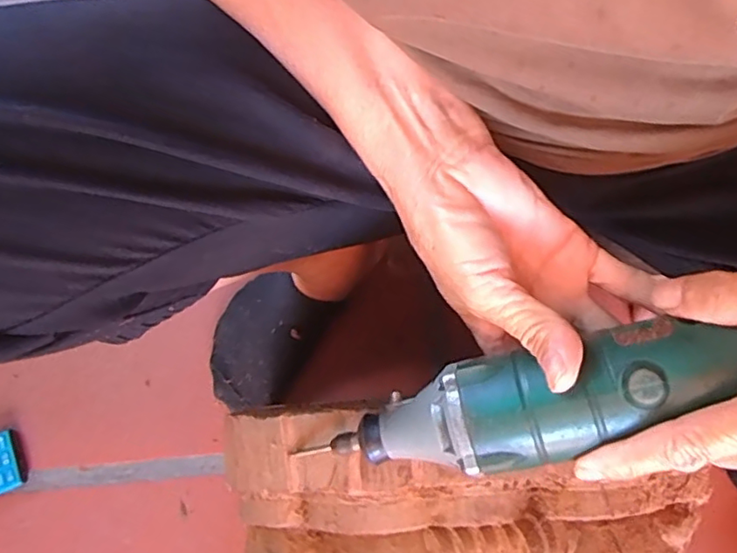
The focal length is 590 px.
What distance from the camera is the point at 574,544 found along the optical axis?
1.035 ft

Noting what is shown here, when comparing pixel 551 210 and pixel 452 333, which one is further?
pixel 452 333

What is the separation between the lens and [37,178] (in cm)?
20.6

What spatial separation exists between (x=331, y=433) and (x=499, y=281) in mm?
122

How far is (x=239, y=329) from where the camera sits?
0.52 metres

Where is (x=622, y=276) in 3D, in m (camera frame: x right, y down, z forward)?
(0.120, 0.000, 0.282)

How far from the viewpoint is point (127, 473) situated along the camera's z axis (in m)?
0.51

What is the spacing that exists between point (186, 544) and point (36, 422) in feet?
0.58

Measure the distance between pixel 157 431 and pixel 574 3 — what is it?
477 millimetres

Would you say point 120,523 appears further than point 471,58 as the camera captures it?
Yes

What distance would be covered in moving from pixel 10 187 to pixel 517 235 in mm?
216

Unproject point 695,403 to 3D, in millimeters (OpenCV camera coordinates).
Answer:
(126, 49, 231)

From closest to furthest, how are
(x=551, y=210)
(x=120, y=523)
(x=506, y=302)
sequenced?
(x=506, y=302) → (x=551, y=210) → (x=120, y=523)

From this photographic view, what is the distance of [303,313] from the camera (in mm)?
503

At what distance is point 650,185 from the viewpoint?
35.3cm

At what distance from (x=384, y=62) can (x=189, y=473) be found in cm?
39.5

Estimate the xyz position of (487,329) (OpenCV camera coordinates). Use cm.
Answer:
(5.8, 2.6, 28.6)

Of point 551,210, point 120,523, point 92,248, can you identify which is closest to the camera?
point 92,248

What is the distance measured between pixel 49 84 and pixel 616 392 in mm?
250

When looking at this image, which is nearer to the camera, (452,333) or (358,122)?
(358,122)

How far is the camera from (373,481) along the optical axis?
0.30 metres

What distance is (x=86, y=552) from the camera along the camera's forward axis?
498mm

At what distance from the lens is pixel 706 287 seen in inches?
9.21
